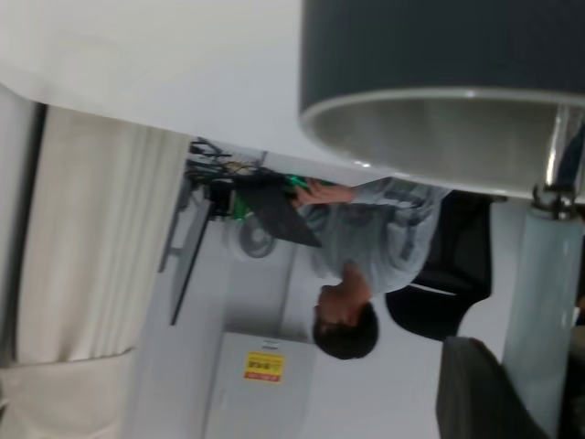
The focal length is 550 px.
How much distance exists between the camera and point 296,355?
297.9 centimetres

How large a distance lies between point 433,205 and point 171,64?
4.648 feet

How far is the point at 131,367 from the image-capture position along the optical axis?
2.760 feet

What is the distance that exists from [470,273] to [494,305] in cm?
24.2

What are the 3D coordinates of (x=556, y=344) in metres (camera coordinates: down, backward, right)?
(0.022, -0.101, 0.048)

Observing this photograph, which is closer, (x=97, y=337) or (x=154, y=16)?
(x=154, y=16)

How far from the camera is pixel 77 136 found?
690 mm

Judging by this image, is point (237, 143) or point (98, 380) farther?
point (98, 380)

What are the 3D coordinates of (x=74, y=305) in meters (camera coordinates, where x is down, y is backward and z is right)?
(0.106, -0.738, -0.281)

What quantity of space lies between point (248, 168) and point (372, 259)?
56.2 cm

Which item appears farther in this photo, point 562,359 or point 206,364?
point 206,364

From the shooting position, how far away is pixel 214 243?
115.20 inches

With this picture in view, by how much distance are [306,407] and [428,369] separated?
684mm

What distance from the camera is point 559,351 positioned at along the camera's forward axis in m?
0.102

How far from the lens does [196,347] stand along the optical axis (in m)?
2.990

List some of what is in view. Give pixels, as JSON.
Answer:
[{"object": "smooth pale handle", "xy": [546, 320]}]

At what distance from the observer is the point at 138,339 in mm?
846

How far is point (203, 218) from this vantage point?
5.284 feet
